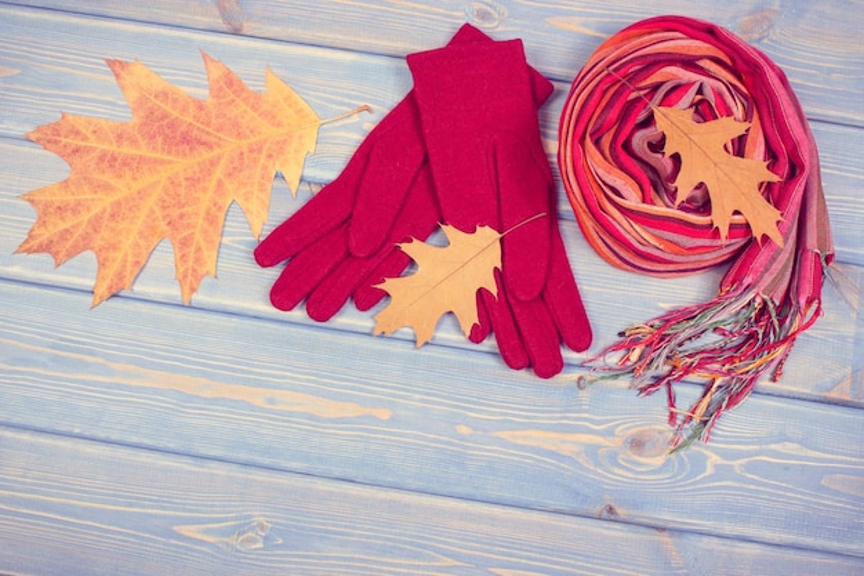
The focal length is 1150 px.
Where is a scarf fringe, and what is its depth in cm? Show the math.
Pixel: (707, 355)
Edge pixels: (596, 377), (820, 311)
Span in the image = sqrt((820 - 596)^2 + (377 - 311)^2) = 234 px
Real span: about 15.8 cm
Distance from the camera = focal length * real span / span in the image = 1150 * 15.8 / 234 = 77.6 cm
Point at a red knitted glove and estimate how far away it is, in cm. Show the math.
Pixel: (501, 195)
Edge pixels: (460, 46), (554, 372)
Span in the image = sqrt((554 - 460)^2 + (372 - 46)^2) = 339 px
Real span: about 23.0 cm
Distance from the camera = focal length * real span / span in the image = 1150 * 23.0 / 339 = 78.0 cm
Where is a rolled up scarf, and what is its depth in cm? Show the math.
Pixel: (688, 228)
Edge pixels: (659, 17), (733, 406)
Span in the image = sqrt((733 - 659)^2 + (406 - 17)^2) = 396 px
Real span: about 26.2 cm
Distance from the camera = focal length * real span / span in the image = 1150 * 26.2 / 396 = 76.1 cm
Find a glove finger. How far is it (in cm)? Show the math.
Pixel: (523, 216)
Edge pixels: (515, 136), (527, 300)
Span in the image = sqrt((527 - 515)^2 + (300 - 136)^2) = 164 px
Real span: about 11.1 cm
Distance from the camera = focal length * real span / span in the image = 1150 * 11.1 / 164 = 77.8 cm
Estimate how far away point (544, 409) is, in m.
0.79
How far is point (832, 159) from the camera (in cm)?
80.0
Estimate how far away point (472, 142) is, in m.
0.78
